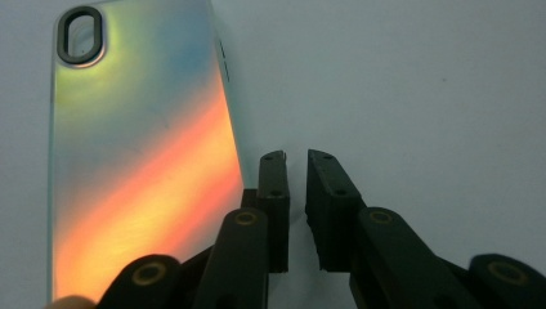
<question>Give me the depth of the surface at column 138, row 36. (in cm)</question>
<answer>11.7 cm</answer>
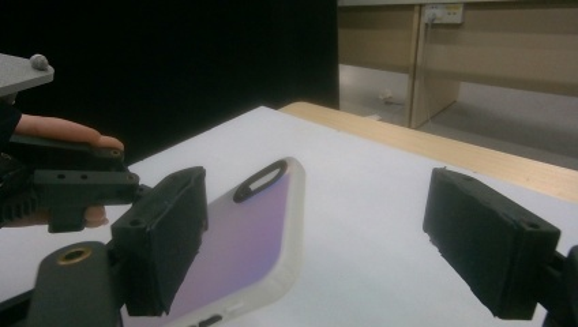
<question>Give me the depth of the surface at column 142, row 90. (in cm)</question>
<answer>104.3 cm</answer>
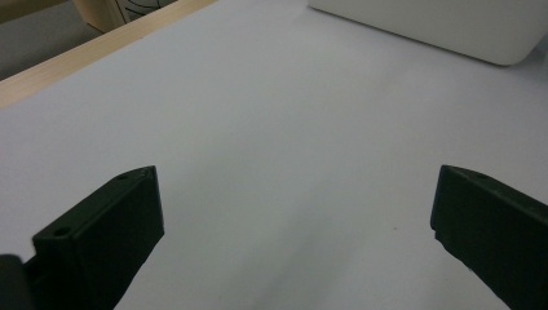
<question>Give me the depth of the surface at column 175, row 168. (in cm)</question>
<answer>22.4 cm</answer>
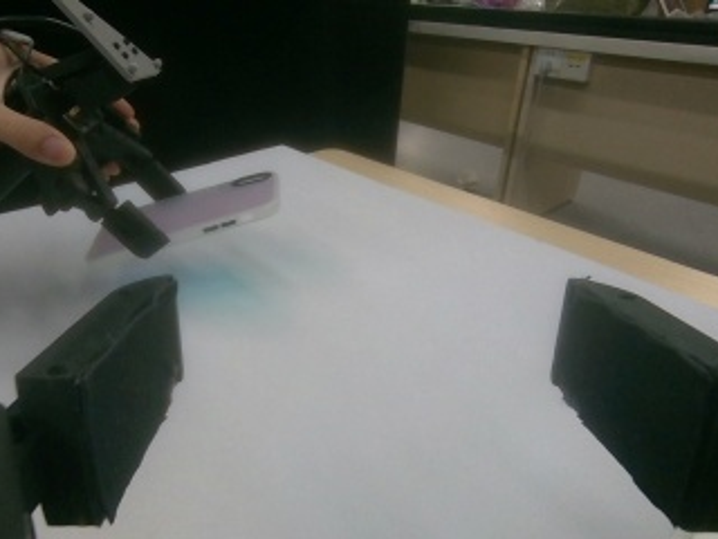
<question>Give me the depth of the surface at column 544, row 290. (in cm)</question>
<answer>39.1 cm</answer>
